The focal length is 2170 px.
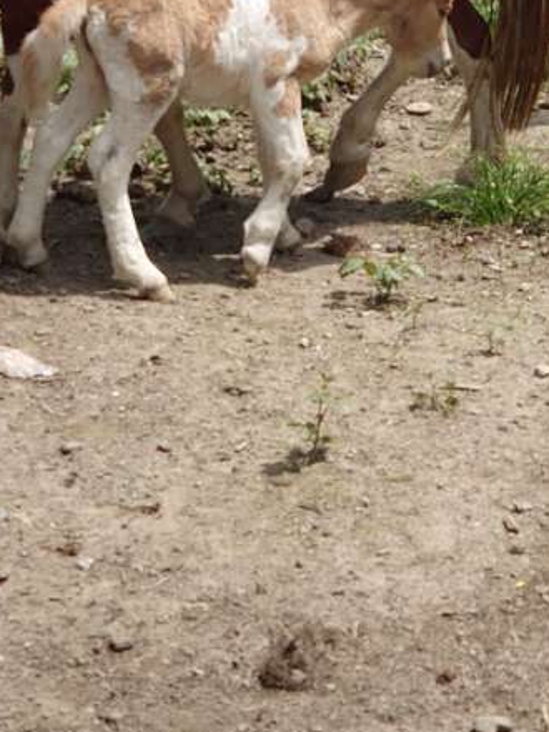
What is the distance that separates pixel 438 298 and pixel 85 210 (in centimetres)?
128

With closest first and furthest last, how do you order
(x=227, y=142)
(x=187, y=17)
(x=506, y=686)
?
1. (x=506, y=686)
2. (x=187, y=17)
3. (x=227, y=142)

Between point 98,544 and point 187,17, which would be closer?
point 98,544

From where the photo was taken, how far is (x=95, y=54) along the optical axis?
19.8ft

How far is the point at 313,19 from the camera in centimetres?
624

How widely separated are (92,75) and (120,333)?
2.58ft

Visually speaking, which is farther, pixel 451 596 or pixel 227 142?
pixel 227 142

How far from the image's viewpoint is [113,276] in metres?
6.28

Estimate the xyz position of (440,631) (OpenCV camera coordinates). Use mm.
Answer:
(341, 546, 4579)

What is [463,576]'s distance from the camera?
480cm

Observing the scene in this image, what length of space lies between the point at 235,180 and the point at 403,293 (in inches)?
42.4

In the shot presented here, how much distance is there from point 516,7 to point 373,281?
1.13 m

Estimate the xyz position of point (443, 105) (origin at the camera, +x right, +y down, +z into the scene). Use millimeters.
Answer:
(630, -968, 8063)

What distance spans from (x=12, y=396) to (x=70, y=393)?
0.15 metres

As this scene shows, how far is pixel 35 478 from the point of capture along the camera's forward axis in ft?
16.9

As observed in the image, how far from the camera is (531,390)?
570 cm

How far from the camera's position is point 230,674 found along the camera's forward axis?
4391 millimetres

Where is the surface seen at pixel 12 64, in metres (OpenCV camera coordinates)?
(-0.77, -0.89, 6.33)

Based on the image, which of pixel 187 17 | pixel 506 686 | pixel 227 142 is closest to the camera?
pixel 506 686

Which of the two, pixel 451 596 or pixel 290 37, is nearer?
pixel 451 596

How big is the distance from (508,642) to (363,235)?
240cm

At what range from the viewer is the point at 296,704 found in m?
4.30

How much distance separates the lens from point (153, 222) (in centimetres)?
676
